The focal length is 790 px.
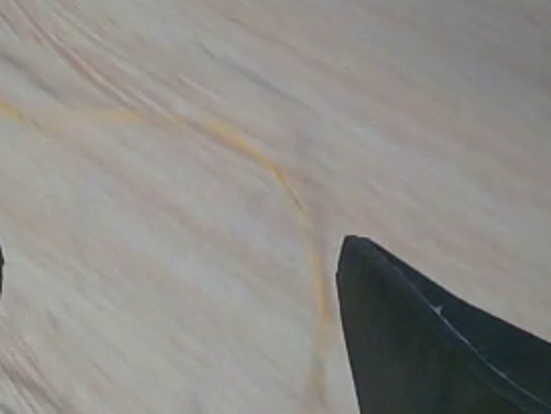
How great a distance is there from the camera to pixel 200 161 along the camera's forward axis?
0.306 meters

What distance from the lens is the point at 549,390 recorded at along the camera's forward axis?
0.082m

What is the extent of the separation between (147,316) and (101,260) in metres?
0.029

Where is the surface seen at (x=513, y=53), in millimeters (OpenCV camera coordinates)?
(86, -57, 296)

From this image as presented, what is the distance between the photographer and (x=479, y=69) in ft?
0.972

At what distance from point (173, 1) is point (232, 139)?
0.211ft

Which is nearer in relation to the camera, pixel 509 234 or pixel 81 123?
pixel 509 234

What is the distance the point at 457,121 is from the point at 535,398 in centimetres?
22.5

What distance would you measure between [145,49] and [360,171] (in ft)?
0.328

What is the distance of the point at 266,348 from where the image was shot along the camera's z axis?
0.959 ft

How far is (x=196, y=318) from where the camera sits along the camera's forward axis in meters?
0.297

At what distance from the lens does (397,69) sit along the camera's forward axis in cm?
30.1

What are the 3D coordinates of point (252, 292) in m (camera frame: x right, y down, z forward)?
(-0.009, 0.031, 0.296)

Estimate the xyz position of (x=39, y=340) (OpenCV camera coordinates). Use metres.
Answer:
(-0.092, 0.052, 0.304)

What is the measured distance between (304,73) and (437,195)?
68 millimetres

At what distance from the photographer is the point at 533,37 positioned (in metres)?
0.296

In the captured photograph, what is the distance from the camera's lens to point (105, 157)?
0.311m

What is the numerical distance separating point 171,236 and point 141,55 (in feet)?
0.247

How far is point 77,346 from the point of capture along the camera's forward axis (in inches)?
11.88

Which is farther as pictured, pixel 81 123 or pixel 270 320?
pixel 81 123
